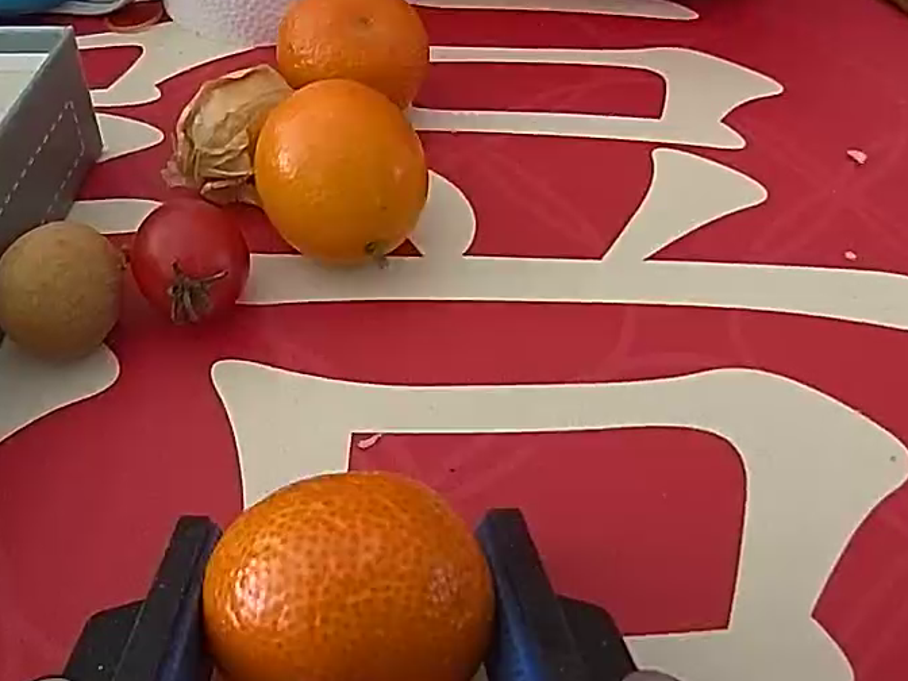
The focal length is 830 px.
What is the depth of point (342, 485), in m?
0.101
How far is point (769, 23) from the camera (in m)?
0.228
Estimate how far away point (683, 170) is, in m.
0.183
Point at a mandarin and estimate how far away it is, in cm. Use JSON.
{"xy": [347, 607], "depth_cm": 9.0}
